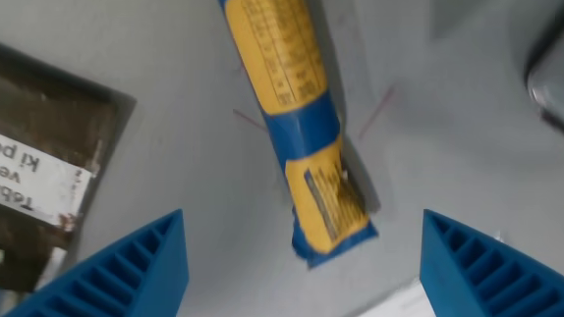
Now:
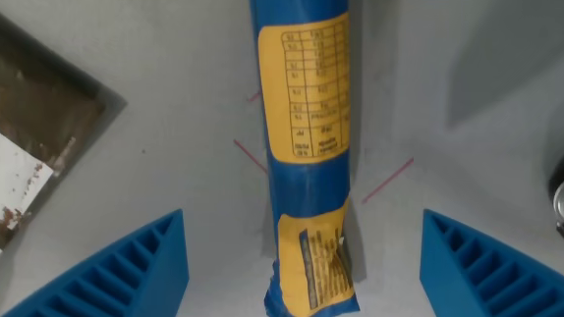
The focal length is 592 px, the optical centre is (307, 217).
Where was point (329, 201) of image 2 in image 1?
[321, 138]
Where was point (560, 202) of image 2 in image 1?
[534, 90]
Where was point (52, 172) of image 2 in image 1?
[90, 174]
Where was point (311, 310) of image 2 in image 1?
[333, 242]
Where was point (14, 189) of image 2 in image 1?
[63, 196]
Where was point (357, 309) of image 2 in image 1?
[375, 234]
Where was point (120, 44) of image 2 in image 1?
[117, 50]
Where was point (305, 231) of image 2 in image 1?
[307, 170]
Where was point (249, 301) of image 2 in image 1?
[283, 251]
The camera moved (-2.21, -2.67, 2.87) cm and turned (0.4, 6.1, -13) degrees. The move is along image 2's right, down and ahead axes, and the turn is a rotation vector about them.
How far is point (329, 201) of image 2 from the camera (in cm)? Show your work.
Match in image 1: (321, 138)
Lens distortion: small
With the camera's turn undone = (321, 138) rotated by (-0.4, -6.1, 13) degrees = (275, 140)
Disparity in y = 140 - 201 = -61 px
Pixels from centre = 140 - 217 = -77 px
Depth = (focal length · move down - pixels from centre · move ahead) / disparity = (592 · (-2.67) - (-77) · 2.87) / (-61) = (-1580.64 - (-220.99)) / (-61) = -1359.65 / (-61) = 22.3 cm
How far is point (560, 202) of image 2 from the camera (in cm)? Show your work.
Match in image 1: (534, 90)
Lens distortion: small
With the camera's turn undone = (534, 90) rotated by (-0.4, -6.1, 13) degrees = (486, 144)
Disparity in x = 486 - 560 = -74 px
Pixels from centre = 486 - 307 = 179 px
Depth = (focal length · move right - pixels from centre · move ahead) / disparity = (592 · (-2.21) - 179 · 2.87) / (-74) = (-1308.32 - 513.73) / (-74) = -1822.05 / (-74) = 24.6 cm
